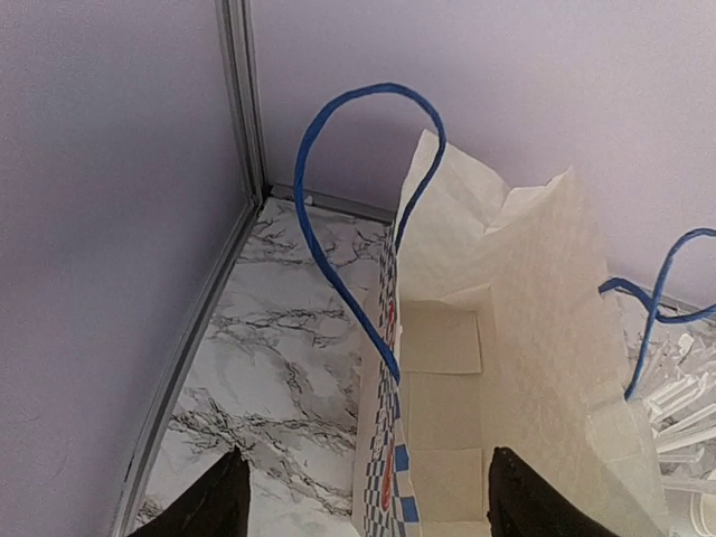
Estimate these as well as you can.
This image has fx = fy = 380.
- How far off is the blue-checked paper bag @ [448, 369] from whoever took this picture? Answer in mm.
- Roughly 457 mm.
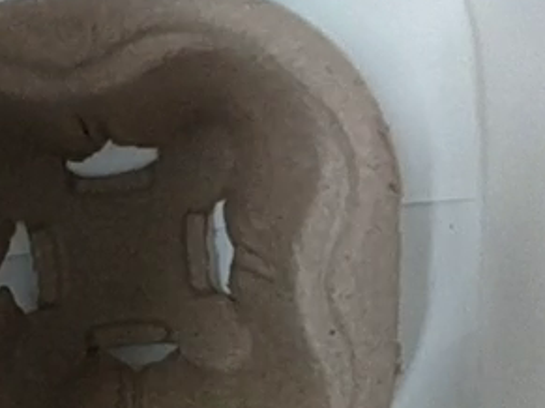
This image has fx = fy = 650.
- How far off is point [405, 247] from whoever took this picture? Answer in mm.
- Roughly 161 mm.
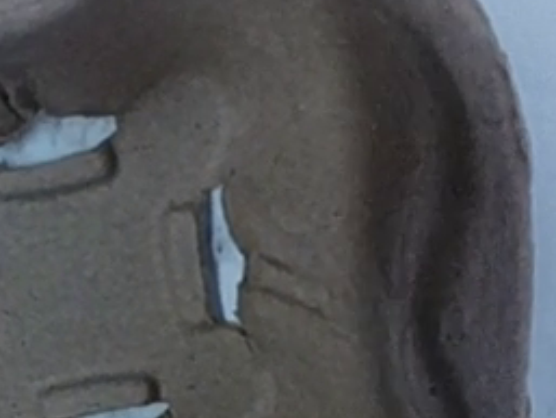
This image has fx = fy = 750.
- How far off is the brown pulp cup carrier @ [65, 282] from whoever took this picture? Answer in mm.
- Roughly 111 mm.
